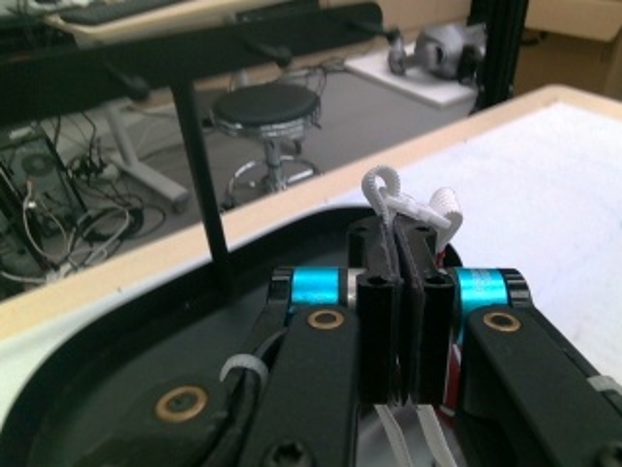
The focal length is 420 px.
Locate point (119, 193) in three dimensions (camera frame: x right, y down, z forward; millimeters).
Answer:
(-747, -157, 1724)

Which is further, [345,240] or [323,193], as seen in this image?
[323,193]

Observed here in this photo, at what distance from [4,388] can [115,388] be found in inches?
2.96

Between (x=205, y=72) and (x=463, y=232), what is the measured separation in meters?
0.252

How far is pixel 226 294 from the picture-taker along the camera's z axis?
33.0cm

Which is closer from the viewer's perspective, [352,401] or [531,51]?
[352,401]

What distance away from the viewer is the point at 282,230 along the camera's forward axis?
1.138ft

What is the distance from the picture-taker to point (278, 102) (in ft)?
4.030

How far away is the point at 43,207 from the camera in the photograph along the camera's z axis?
1.479 meters

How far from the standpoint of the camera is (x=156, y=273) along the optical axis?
0.382 m

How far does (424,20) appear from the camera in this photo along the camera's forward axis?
3.101 metres

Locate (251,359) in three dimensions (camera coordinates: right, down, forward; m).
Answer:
(-0.009, 0.020, 0.068)

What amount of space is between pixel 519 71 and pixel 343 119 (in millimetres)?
890

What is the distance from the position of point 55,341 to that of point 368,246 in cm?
30.5

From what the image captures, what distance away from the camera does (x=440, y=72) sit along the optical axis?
2.302 m

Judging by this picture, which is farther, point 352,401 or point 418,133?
point 418,133

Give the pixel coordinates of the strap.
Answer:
(409, 203)

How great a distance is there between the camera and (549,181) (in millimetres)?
414
